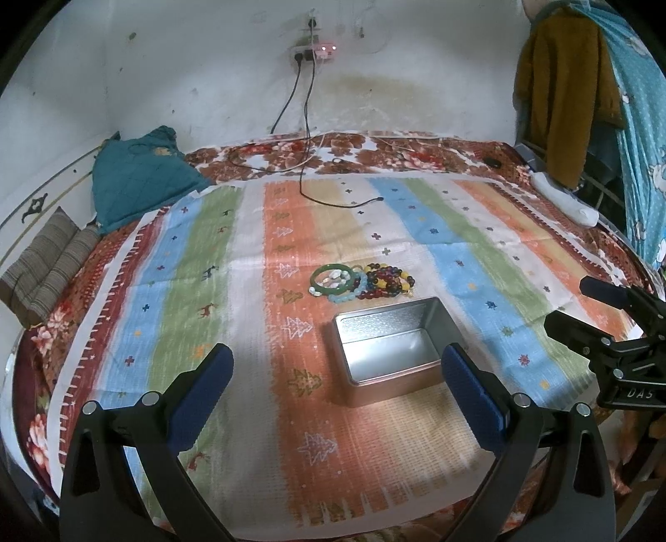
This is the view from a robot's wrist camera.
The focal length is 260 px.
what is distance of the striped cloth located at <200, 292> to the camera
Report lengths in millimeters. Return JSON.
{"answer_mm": 392}

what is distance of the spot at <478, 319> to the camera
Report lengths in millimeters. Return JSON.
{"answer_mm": 363}

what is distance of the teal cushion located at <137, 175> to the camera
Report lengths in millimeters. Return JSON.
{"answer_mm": 609}

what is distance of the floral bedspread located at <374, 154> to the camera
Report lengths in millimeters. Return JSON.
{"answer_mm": 918}

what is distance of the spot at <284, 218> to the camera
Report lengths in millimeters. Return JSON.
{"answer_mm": 574}

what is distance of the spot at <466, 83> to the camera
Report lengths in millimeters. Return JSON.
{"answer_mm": 875}

